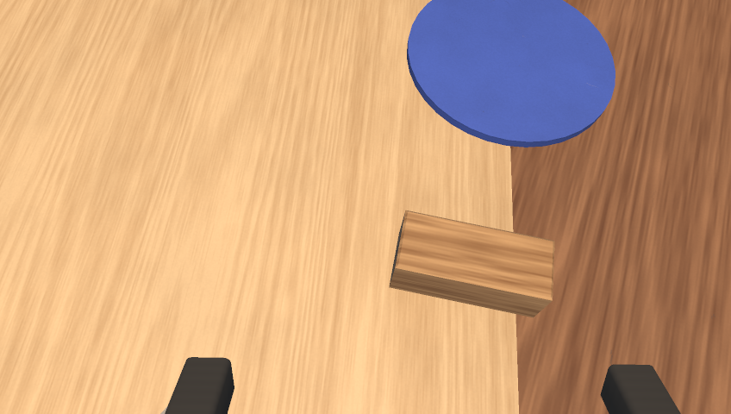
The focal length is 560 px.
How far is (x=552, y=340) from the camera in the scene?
7.69 inches

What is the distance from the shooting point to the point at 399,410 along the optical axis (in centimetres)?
18.0

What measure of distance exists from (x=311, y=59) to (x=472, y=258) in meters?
0.12

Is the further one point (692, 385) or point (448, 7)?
point (448, 7)

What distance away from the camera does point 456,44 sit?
250mm

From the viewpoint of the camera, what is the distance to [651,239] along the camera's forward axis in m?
0.22

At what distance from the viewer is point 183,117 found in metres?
0.23

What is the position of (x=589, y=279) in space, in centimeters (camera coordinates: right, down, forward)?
(8.2, 2.6, 20.7)

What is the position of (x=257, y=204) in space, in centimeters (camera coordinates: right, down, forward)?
(-4.1, -0.1, 21.0)

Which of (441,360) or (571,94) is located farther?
(571,94)

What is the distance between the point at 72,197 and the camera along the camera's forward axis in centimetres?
20.7

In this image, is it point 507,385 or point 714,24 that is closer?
point 507,385

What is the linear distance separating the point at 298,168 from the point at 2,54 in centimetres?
13.6

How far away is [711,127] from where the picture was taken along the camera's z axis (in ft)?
0.80

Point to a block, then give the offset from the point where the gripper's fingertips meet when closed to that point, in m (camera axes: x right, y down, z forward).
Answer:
[473,264], offset (0.025, -0.014, 0.075)

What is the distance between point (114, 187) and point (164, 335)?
0.06 m

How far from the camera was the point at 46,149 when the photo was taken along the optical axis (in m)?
0.21

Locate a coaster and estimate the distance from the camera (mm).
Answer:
(511,68), 245 mm

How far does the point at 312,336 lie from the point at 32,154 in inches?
5.06
